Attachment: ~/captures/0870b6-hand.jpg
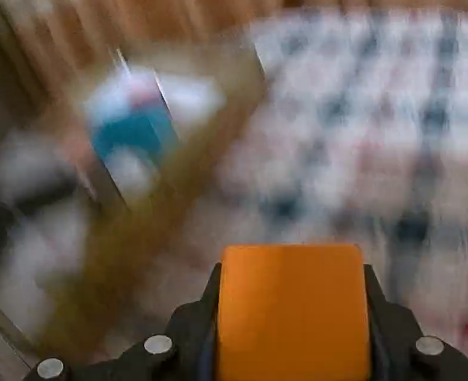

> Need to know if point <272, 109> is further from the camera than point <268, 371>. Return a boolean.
true
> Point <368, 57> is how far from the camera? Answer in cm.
32.3 cm
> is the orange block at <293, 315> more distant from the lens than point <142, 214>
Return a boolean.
false
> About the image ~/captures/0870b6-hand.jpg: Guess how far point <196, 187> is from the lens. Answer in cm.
26.2 cm
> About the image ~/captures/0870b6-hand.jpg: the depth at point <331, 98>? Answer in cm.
30.0 cm
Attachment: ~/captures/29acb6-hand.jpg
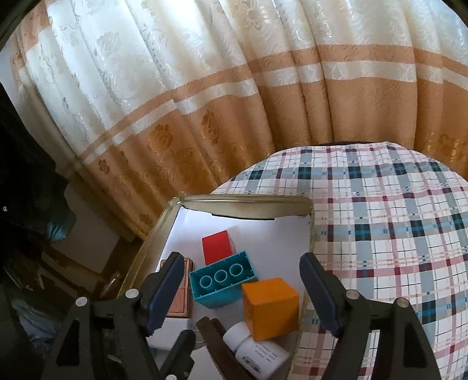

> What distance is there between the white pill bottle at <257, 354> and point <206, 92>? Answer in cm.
47.4 cm
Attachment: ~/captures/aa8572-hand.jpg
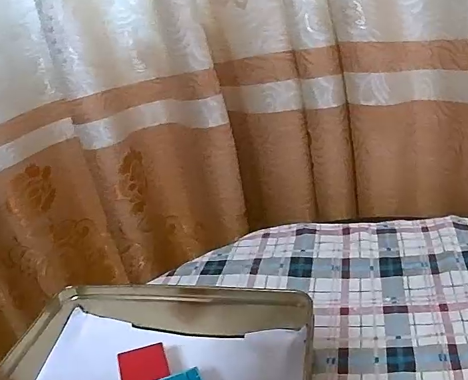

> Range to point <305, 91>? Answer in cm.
43.0 cm
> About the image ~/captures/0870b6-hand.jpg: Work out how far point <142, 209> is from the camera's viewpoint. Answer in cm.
21.9 cm
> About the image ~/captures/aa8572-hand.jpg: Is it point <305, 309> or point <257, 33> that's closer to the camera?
point <305, 309>
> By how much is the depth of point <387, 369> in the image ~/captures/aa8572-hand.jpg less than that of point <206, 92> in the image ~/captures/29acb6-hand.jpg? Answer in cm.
16.3 cm
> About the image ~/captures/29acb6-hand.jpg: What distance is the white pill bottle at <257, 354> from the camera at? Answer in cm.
10.6 cm
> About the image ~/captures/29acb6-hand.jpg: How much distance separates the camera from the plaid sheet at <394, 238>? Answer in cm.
16.1 cm
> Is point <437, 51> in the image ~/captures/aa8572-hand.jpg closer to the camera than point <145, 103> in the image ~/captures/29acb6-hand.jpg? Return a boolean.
true
